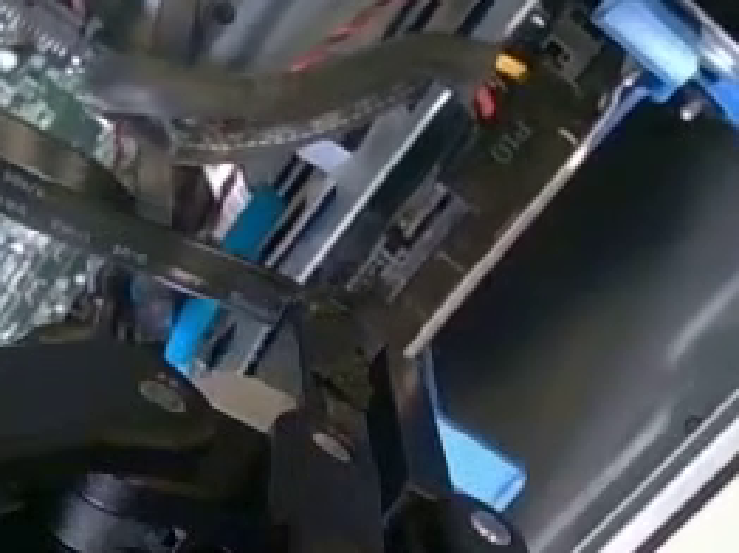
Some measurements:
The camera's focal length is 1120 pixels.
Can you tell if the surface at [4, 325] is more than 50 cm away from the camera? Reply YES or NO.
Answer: NO
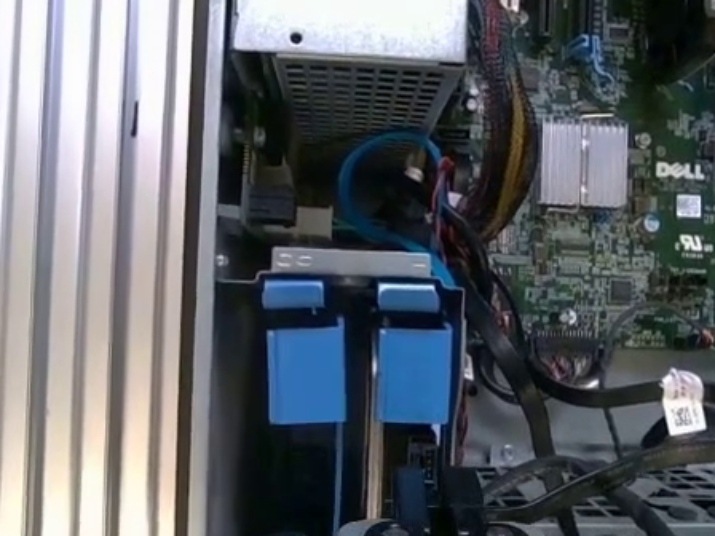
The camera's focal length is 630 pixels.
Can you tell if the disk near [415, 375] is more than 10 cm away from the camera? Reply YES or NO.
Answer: YES
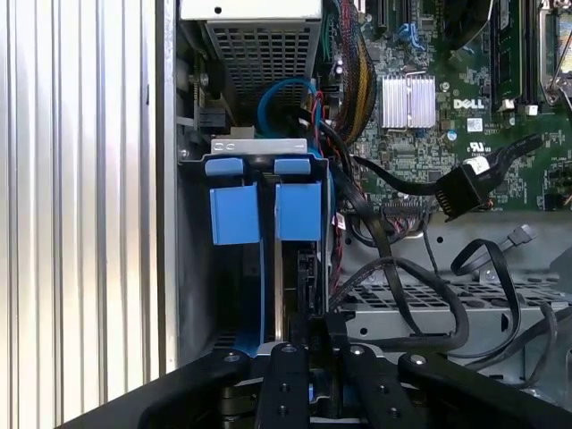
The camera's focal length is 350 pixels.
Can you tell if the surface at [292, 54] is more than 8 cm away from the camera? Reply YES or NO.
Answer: YES
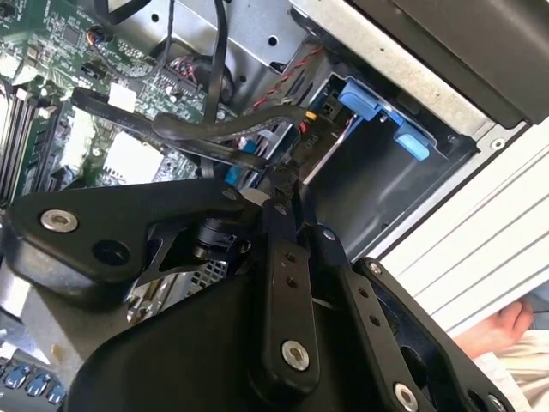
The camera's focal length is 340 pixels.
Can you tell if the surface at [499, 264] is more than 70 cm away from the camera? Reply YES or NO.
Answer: NO
